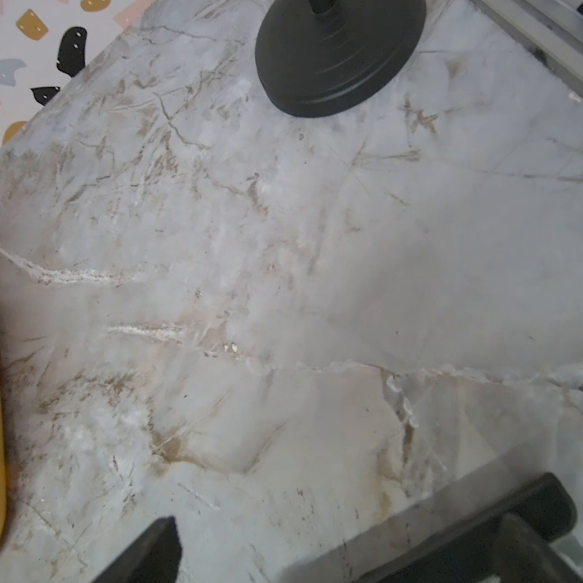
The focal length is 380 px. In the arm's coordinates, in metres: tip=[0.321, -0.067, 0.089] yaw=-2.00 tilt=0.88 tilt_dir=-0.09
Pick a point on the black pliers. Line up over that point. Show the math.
Black pliers: pixel (419, 561)
Where the gripper would land: (405, 511)
Gap right in the image ≈ 0.009 m
Gap up in the image ≈ -0.013 m
Image right, in the arm's axes = (cos(yaw), sin(yaw)) = (cos(-2.00), sin(-2.00)) = (-0.416, -0.909)
Image up, in the arm's axes = (-sin(yaw), cos(yaw)) = (0.909, -0.416)
Move = gap right × image right + gap up × image up = 0.009 × (-0.416, -0.909) + (-0.013) × (0.909, -0.416) = (-0.016, -0.003) m
New position = tip + move = (0.321, -0.067) + (-0.016, -0.003) = (0.305, -0.070) m
Length of the move = √((-0.016)² + (-0.003)²) = 0.016 m
Lined up before moving (within 0.02 m)? 0.016 < 0.02, so yes
